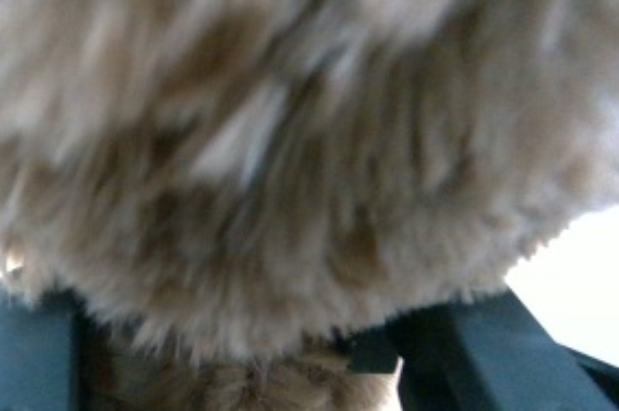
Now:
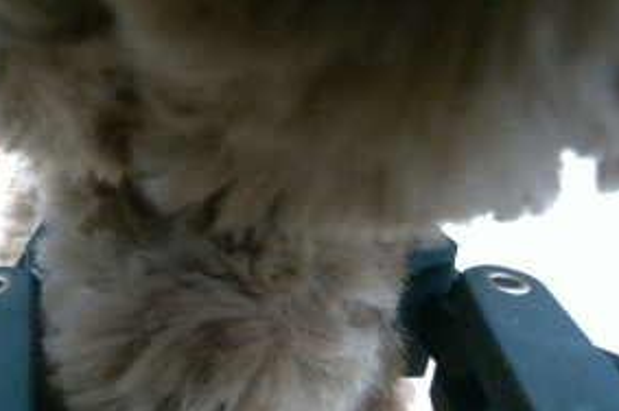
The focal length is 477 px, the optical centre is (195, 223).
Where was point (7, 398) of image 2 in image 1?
on the gripper
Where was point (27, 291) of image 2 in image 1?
on the gripper
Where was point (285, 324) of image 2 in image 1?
moved
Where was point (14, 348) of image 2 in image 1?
on the gripper
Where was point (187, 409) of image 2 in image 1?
moved
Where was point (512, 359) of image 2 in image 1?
on the gripper
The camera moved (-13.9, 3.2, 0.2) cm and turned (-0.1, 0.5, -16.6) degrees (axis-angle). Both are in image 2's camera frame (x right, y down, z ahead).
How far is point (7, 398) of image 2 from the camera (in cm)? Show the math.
In image 1: it moves with the camera, so can't triangulate
Estimated depth: about 5.5 cm
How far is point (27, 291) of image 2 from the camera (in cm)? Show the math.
In image 1: it moves with the camera, so can't triangulate
Estimated depth: about 7.3 cm
